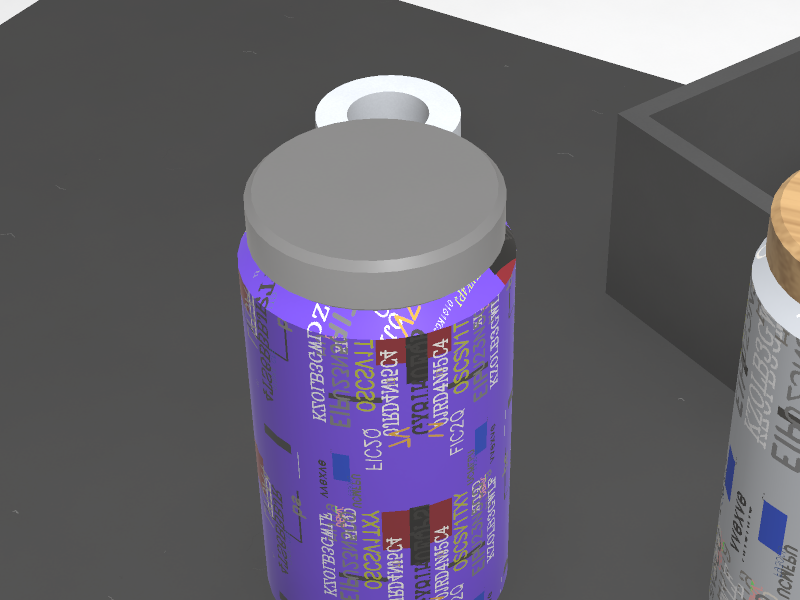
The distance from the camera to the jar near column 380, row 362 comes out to 42.7 centimeters.
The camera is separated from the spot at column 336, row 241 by 42.0 centimeters.
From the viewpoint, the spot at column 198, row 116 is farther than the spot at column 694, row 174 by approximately 16.4 centimeters.
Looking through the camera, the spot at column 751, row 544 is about 46.3 centimeters away.
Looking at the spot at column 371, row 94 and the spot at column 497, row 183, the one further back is the spot at column 371, row 94.
